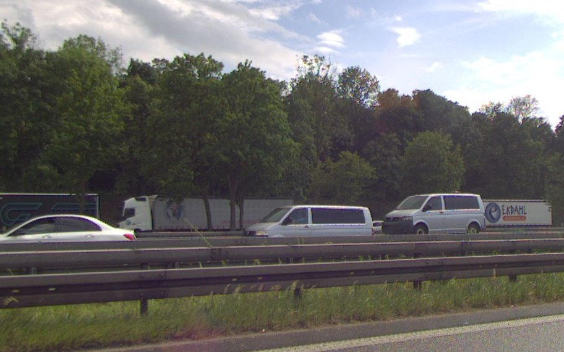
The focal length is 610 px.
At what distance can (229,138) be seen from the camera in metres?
38.3

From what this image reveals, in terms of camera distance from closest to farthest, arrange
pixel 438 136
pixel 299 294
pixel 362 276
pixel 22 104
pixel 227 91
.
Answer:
pixel 299 294
pixel 362 276
pixel 227 91
pixel 438 136
pixel 22 104

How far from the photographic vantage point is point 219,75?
40.9 meters

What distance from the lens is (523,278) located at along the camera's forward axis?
9044 mm

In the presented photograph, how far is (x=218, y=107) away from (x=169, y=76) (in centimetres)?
402

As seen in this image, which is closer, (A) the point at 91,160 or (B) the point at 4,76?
(A) the point at 91,160

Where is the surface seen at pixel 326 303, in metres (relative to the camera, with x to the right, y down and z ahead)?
(0.55, 1.50, 7.36)

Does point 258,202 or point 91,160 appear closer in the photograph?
point 91,160

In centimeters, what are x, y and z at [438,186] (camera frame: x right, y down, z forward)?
(1249, 78, 4792)

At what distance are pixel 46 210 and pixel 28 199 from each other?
1608 millimetres

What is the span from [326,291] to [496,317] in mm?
2645

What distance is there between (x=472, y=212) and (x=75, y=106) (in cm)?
2383

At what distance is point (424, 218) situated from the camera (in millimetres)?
25348

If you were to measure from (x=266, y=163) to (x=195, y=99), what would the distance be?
6290 mm

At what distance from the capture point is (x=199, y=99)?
38.8m

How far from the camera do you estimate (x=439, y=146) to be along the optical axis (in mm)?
47585

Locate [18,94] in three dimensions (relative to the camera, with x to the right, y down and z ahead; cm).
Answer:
(-2401, -709, 5775)

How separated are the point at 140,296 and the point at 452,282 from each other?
477 cm

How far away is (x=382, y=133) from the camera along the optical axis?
258 feet

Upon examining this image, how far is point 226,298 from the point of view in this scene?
7.09 meters

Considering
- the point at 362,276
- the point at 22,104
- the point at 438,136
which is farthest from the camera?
the point at 22,104

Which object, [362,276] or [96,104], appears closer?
[362,276]

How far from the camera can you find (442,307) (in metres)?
8.03
